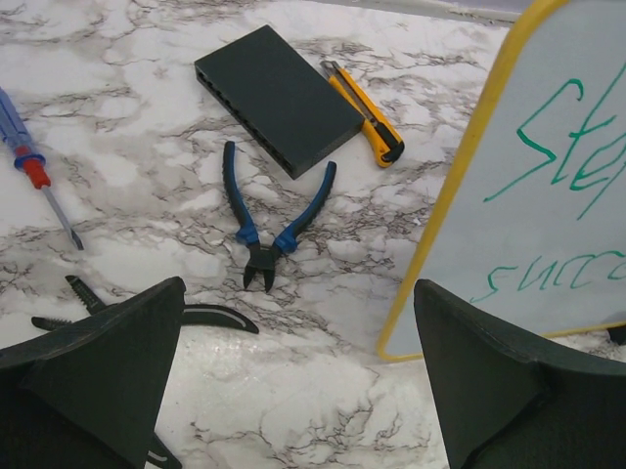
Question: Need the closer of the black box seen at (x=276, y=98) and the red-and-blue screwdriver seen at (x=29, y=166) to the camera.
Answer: red-and-blue screwdriver

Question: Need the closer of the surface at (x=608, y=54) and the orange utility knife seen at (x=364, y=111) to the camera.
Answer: surface at (x=608, y=54)

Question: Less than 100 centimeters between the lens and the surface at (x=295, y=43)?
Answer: yes

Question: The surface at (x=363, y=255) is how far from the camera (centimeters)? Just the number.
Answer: 37.3

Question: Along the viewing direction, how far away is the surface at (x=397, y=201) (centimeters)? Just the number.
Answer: 40.1

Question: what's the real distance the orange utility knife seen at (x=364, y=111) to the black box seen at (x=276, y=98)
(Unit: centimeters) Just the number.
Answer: 9.8

